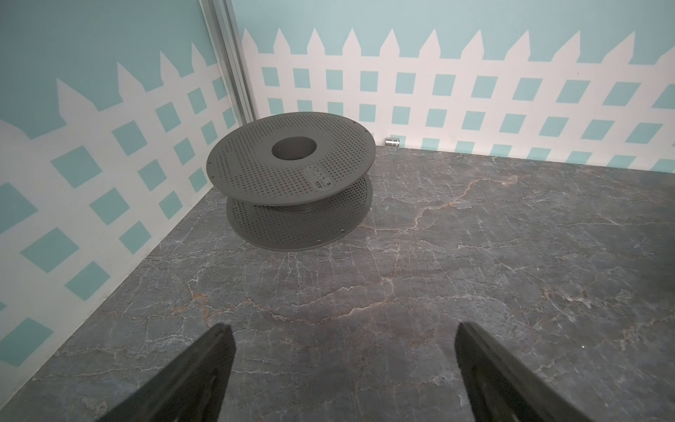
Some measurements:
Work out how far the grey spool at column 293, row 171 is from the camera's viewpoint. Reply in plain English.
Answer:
The camera sees the grey spool at column 293, row 171 at a depth of 0.246 meters.
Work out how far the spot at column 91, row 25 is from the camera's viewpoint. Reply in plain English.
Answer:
The camera sees the spot at column 91, row 25 at a depth of 0.236 meters.
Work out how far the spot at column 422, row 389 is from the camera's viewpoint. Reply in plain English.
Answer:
The camera sees the spot at column 422, row 389 at a depth of 0.167 meters.
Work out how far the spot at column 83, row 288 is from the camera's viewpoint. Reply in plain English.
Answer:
The camera sees the spot at column 83, row 288 at a depth of 0.252 meters.
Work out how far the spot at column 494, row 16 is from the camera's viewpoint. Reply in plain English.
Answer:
The camera sees the spot at column 494, row 16 at a depth of 0.315 meters.
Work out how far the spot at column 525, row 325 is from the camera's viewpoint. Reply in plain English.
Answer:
The camera sees the spot at column 525, row 325 at a depth of 0.196 meters.
